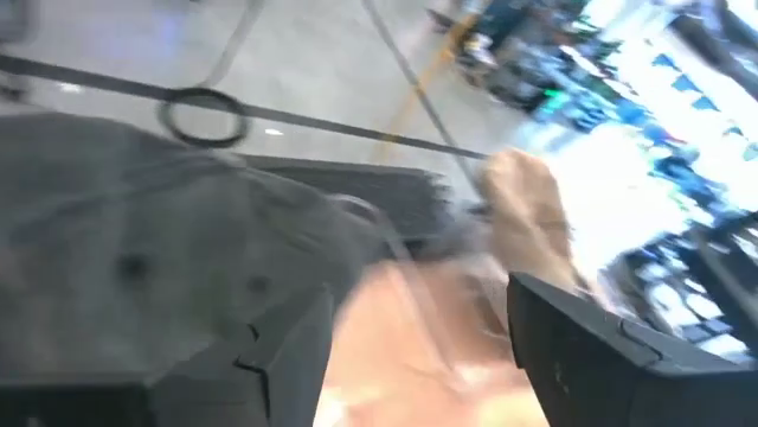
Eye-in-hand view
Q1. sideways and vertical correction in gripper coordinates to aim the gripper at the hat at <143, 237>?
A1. 0.170 m left and 0.044 m down.

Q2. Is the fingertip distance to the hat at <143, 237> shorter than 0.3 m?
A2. Yes.

